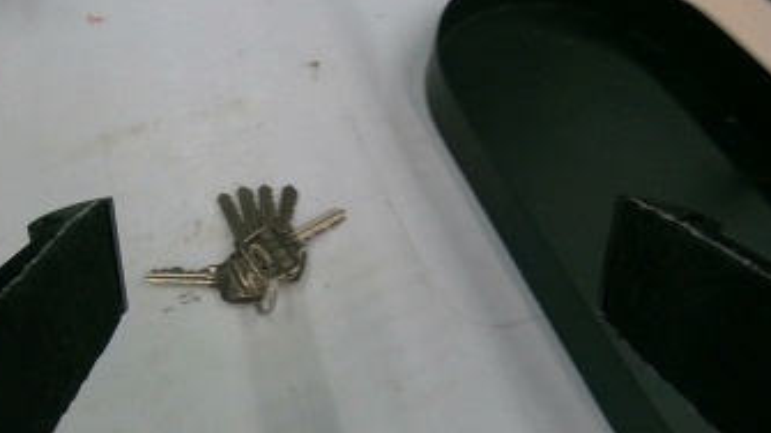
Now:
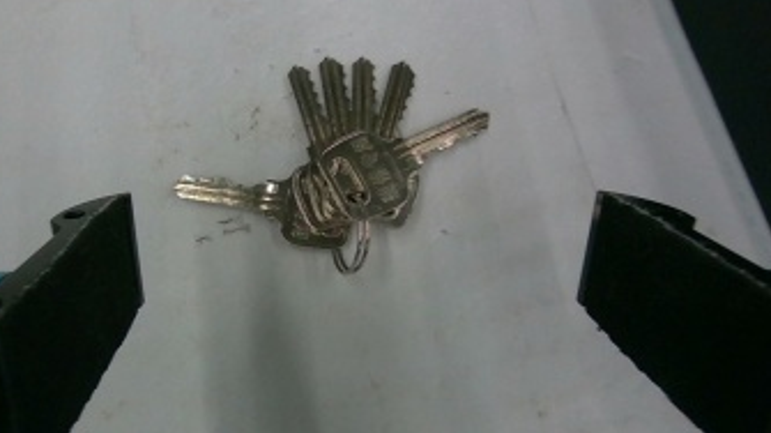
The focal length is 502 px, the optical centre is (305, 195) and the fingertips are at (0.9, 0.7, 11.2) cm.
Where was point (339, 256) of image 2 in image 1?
[259, 307]
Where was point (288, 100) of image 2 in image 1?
[219, 214]
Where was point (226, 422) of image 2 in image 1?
[193, 432]
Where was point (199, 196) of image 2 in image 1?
[162, 280]
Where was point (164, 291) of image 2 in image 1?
[141, 347]
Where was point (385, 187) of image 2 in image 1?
[284, 259]
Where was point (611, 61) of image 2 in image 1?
[412, 173]
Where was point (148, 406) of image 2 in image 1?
[135, 429]
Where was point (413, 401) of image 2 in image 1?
[318, 395]
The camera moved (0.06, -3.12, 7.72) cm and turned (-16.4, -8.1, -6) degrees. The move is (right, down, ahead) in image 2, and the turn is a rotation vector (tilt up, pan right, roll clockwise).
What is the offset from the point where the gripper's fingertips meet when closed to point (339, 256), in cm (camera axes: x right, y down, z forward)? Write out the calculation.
In image 1: (259, 307)
Lens distortion: small
With the camera's turn undone = (259, 307) rotated by (16.4, 8.1, 6) degrees = (327, 160)
Disparity in y = 160 − 256 = -96 px
Pixels from centre = 160 − 195 = -35 px
Depth = (focal length × move down − pixels from centre × move ahead) ÷ disparity = (502 × (-3.12) − (-35) × 7.72) ÷ (-96) = (-1566.24 − (-270.2)) ÷ (-96) = -1296.04 ÷ (-96) = 13.5 cm
Right of the camera = (x − centre x) × depth ÷ focal length = (339 − 305) × 13.5 ÷ 502 = 0.9 cm
Down from the camera = (y − centre y) × depth ÷ focal length = (256 − 195) × 13.5 ÷ 502 = 1.6 cm
From the fingertips = (right, down, depth) − fingertips = (0.9, 1.6, 13.5) − (0.9, 0.7, 11.2) = (0.0, 0.9, 2.3) cm
Between the fingers? no
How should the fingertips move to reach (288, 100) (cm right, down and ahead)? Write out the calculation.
In image 1: (219, 214)
Lens distortion: small
With the camera's turn undone = (219, 214) rotated by (16.4, 8.1, 6) degrees = (296, 63)
Disparity in y = 63 − 100 = -37 px
Pixels from centre = 63 − 195 = -132 px
Depth = (focal length × move down − pixels from centre × move ahead) ÷ disparity = (502 × (-3.12) − (-132) × 7.72) ÷ (-37) = (-1566.24 − (-1019.04)) ÷ (-37) = -547.2 ÷ (-37) = 14.8 cm
Right of the camera = (x − centre x) × depth ÷ focal length = (288 − 305) × 14.8 ÷ 502 = -0.5 cm
Down from the camera = (y − centre y) × depth ÷ focal length = (100 − 195) × 14.8 ÷ 502 = -2.8 cm
From the fingertips = (right, down, depth) − fingertips = (-0.5, -2.8, 14.8) − (0.9, 0.7, 11.2) = (-1.4, -3.5, 3.6) cm
Between the fingers? no
